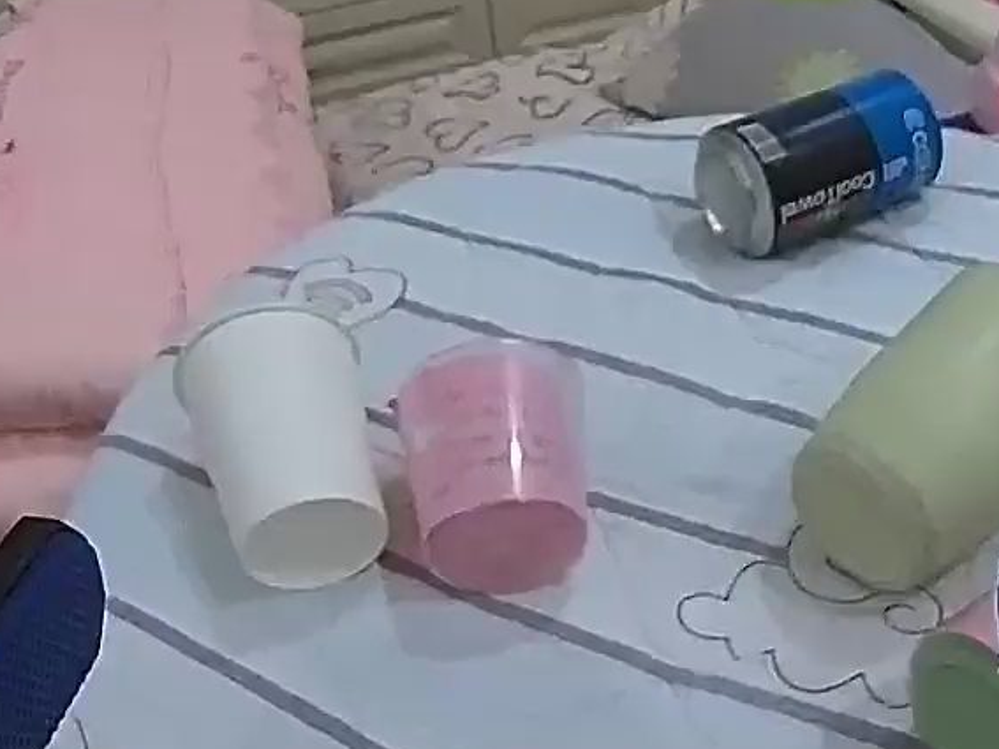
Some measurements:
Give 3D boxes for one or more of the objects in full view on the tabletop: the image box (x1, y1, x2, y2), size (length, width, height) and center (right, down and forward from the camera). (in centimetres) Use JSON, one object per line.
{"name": "pink plastic cup", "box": [395, 340, 588, 592], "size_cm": [6.3, 6.1, 5.4], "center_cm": [0.1, 3.6, 36.9]}
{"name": "white paper cup", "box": [176, 305, 388, 589], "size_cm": [7.6, 6.2, 6.3], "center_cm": [-7.4, 3.2, 38.1]}

